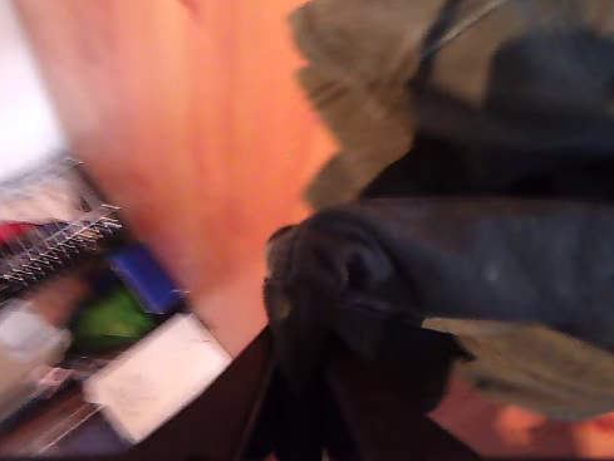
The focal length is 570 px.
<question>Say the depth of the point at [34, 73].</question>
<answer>678mm</answer>
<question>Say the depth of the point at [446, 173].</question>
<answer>190mm</answer>
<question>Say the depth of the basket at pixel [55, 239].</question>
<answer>747mm</answer>
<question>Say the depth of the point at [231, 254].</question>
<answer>478mm</answer>
